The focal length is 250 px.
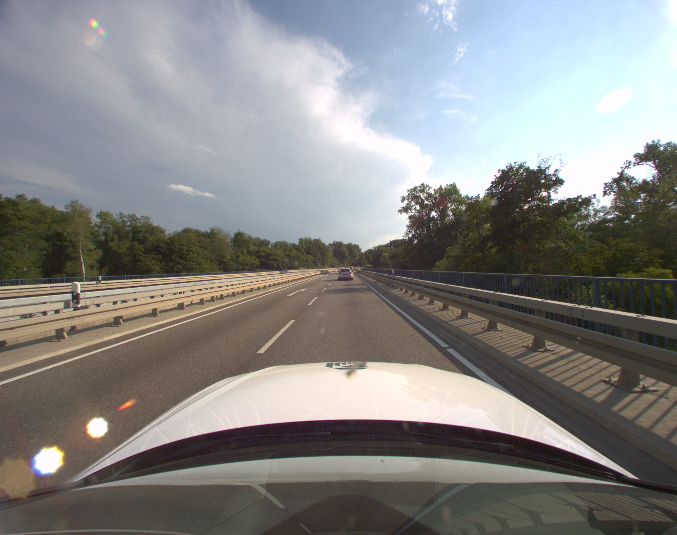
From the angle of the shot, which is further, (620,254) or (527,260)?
(620,254)

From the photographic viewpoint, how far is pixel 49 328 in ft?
16.4

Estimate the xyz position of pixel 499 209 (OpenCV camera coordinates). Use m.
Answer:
(15.34, -5.49, 24.94)

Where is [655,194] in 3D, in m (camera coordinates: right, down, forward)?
(41.83, -9.40, 33.93)

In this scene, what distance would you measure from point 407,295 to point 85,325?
11.4 meters

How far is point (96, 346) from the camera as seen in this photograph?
5.22 metres

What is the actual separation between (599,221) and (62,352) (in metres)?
57.2

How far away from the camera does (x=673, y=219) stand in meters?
30.9

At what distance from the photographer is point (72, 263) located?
193 ft

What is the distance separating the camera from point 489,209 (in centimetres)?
2744

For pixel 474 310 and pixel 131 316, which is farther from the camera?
pixel 131 316

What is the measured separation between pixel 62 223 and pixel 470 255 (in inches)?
3418

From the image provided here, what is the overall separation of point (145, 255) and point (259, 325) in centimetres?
8120

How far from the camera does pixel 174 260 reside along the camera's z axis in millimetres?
73157

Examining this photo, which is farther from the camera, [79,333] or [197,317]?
[197,317]

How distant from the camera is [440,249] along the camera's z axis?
78254mm

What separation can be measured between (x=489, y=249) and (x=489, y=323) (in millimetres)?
26764

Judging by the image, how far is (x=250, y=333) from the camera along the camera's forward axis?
19.7 feet

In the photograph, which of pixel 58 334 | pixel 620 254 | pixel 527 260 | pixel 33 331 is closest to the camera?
pixel 33 331

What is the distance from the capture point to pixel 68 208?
53606 mm

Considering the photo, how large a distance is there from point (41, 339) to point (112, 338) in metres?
1.37

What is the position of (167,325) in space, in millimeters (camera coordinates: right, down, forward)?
(-4898, 1633, 7053)

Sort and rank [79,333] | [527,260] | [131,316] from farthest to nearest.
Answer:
[527,260] > [131,316] > [79,333]
